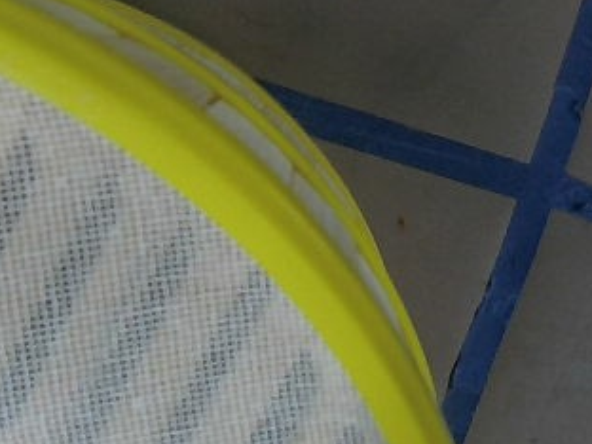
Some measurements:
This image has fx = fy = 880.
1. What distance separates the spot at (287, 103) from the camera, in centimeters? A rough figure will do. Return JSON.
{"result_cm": 23}
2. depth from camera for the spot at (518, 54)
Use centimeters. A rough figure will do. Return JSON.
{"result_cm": 23}
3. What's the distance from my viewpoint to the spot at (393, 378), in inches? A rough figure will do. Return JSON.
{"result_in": 5}
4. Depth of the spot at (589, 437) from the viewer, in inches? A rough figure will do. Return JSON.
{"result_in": 10}
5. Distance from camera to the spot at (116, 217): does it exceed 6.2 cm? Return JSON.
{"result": true}
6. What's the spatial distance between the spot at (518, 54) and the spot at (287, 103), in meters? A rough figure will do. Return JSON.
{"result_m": 0.06}
